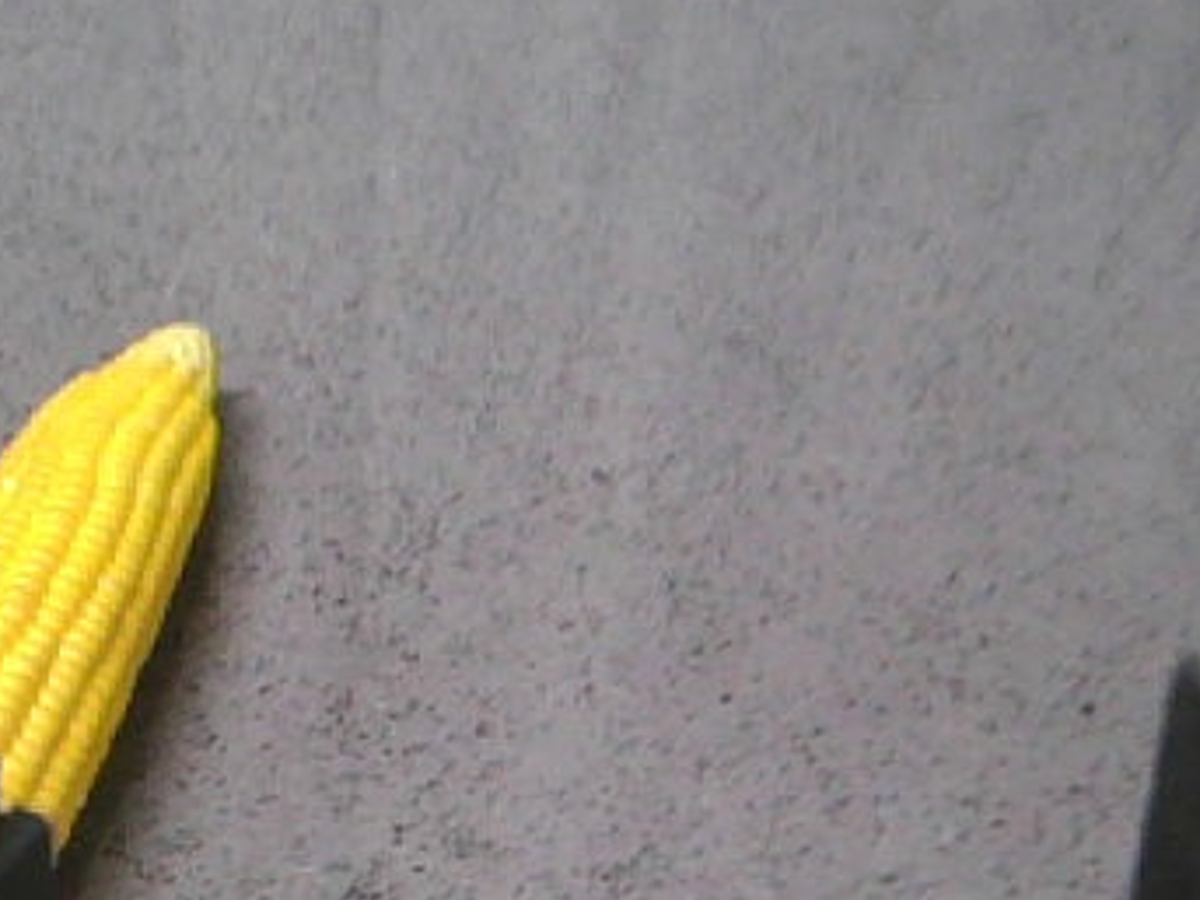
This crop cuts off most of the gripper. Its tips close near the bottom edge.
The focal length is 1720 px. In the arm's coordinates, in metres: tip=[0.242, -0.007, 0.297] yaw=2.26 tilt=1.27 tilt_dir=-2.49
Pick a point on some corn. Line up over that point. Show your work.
Corn: pixel (8, 649)
Spot straight below the gripper: below the image
Gap right in the image ≈ -0.091 m
Gap up in the image ≈ 0.146 m
Image right, in the arm's axes = (cos(yaw), sin(yaw)) = (cos(2.26), sin(2.26)) = (-0.636, 0.772)
Image up, in the arm's axes = (-sin(yaw), cos(yaw)) = (-0.772, -0.636)
Move = gap right * image right + gap up * image up = -0.091 * (-0.636, 0.772) + 0.146 * (-0.772, -0.636) = (-0.055, -0.163) m
Goal = tip + move = (0.242, -0.007) + (-0.055, -0.163) = (0.187, -0.170) m
Length of the move = sqrt((-0.055)^2 + (-0.163)^2) = 0.172 m
Already lined up (within 0.02 m)? 0.172 >= 0.02, so no
